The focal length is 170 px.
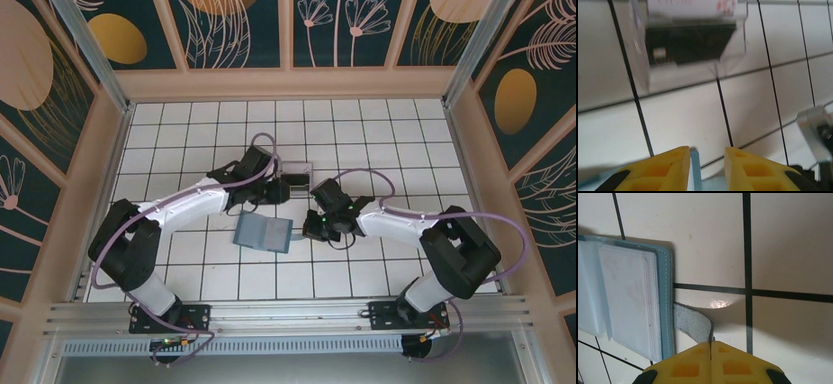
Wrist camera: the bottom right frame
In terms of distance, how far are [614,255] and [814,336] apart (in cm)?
14.1

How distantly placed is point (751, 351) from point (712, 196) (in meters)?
0.094

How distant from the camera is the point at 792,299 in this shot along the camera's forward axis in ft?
0.287

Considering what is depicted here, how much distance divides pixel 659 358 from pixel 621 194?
5.06 inches

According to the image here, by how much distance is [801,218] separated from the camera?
0.075 metres

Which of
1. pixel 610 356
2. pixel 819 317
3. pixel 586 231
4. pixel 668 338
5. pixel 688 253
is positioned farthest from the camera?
pixel 610 356

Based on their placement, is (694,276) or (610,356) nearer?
(694,276)

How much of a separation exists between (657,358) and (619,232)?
107mm

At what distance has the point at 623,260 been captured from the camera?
129 millimetres

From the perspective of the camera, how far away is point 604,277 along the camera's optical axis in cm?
14.5

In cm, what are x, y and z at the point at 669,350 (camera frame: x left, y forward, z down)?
(2.9, 13.8, 4.9)

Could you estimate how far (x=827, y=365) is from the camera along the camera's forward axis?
0.089 metres

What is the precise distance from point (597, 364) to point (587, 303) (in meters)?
0.132

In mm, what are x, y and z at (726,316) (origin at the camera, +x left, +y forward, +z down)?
(-14, 111, 18)

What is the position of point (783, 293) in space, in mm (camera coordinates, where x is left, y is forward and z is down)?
(-40, 89, 3)

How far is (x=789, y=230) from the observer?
7.9 cm

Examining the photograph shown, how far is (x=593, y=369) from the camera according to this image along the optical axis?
0.262 m

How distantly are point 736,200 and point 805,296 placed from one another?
0.058m

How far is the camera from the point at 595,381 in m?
0.276

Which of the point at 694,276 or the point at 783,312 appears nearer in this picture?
the point at 783,312

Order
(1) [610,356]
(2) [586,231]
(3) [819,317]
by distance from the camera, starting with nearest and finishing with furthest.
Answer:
(3) [819,317]
(2) [586,231]
(1) [610,356]

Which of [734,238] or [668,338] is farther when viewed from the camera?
[668,338]

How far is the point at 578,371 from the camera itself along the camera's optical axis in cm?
30.3
